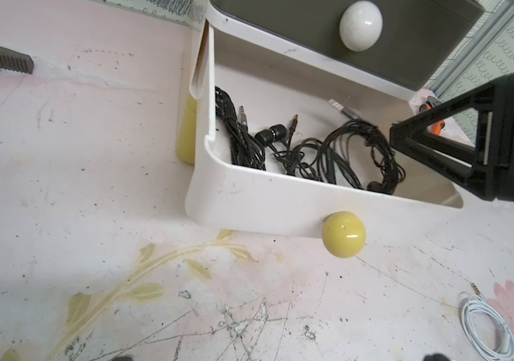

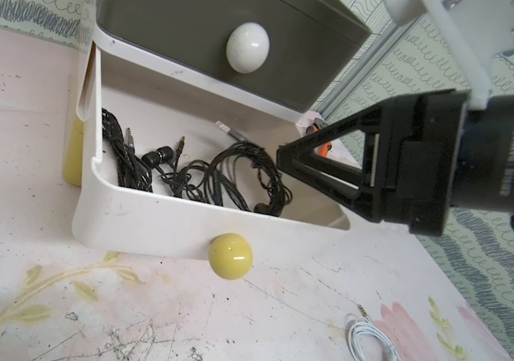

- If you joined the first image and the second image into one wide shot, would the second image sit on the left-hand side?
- no
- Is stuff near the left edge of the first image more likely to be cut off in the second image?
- yes
